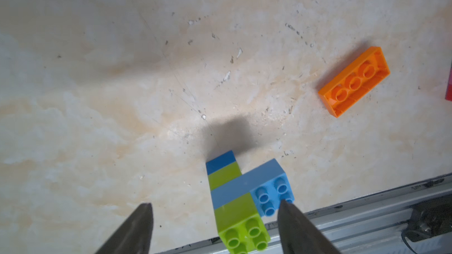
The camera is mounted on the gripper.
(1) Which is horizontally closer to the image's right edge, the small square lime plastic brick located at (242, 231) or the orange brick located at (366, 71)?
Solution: The orange brick
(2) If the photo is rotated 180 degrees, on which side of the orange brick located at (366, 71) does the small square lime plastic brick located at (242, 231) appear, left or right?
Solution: Right
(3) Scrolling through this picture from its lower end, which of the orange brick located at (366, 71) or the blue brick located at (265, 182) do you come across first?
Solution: The blue brick
